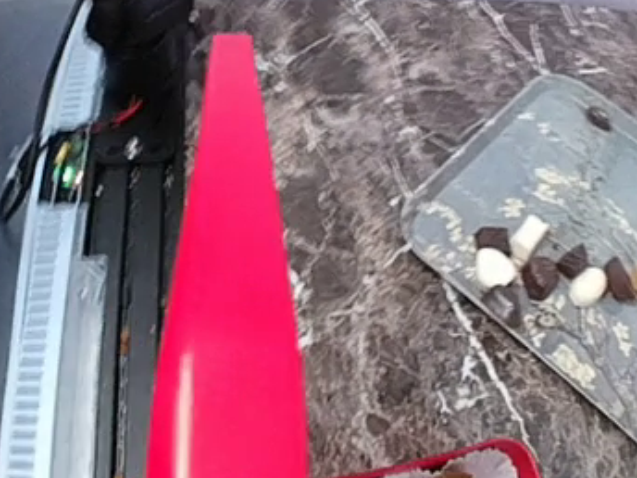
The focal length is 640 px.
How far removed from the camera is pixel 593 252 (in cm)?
51.3

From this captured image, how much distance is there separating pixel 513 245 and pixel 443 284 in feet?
0.224

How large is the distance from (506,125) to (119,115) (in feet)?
1.191

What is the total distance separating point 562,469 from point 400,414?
4.98 inches

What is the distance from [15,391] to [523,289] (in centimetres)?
38.7

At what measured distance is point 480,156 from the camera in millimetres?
565

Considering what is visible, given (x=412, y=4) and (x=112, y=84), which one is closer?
(x=112, y=84)

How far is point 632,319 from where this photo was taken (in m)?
0.479

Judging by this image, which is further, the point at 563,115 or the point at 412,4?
the point at 412,4

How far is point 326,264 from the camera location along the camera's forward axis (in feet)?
1.601

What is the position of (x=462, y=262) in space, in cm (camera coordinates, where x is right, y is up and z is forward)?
(11.4, -1.8, 49.7)

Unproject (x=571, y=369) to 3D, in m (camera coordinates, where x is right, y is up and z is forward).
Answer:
(0.194, -0.098, 0.452)

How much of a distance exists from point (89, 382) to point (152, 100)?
0.265m

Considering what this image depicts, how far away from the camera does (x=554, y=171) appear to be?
56.4 cm

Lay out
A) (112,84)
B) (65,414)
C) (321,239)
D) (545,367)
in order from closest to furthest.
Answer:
(65,414) < (545,367) < (321,239) < (112,84)

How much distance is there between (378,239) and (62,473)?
294 millimetres

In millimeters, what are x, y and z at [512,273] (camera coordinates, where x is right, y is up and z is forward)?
(149, -26, 473)

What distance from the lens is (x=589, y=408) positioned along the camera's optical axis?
44.1cm

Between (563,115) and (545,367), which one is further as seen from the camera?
(563,115)

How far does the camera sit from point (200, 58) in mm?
611

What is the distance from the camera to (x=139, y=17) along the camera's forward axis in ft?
1.493

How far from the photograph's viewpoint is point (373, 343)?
0.455 meters

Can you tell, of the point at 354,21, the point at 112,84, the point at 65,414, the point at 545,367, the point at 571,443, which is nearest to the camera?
the point at 65,414
